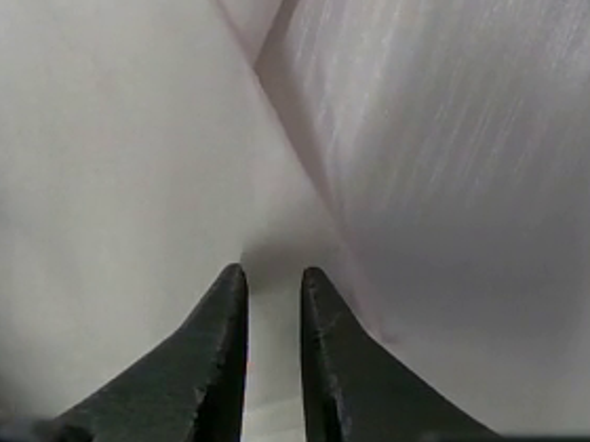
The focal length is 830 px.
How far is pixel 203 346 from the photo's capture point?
0.353ft

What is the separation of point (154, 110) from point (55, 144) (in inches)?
0.96

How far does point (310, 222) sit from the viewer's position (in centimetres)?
14.7

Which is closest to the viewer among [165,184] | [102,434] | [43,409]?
[102,434]

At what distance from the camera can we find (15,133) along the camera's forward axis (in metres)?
0.165

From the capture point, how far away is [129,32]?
0.488ft

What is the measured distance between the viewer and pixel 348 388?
93mm

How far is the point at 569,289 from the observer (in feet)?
0.431

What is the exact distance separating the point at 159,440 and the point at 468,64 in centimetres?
7.9

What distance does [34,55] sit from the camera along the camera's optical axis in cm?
15.8

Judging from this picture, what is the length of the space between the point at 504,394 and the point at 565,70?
0.055 meters

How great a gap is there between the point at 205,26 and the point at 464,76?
4.6cm

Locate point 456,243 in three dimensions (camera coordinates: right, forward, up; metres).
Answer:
(0.027, 0.137, -0.004)

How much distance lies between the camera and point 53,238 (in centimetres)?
16.9

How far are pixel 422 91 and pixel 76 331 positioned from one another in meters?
0.089

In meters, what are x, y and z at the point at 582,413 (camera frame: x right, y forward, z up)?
(0.047, 0.136, -0.031)

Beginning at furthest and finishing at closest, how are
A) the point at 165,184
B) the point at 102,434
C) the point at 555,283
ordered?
1. the point at 165,184
2. the point at 555,283
3. the point at 102,434

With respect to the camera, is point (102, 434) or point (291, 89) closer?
point (102, 434)

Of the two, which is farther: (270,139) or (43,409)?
(43,409)

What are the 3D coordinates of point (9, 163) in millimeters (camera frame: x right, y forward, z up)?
(-58, 167, 12)

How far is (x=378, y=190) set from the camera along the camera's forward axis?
0.141 meters

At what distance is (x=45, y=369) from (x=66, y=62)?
67mm
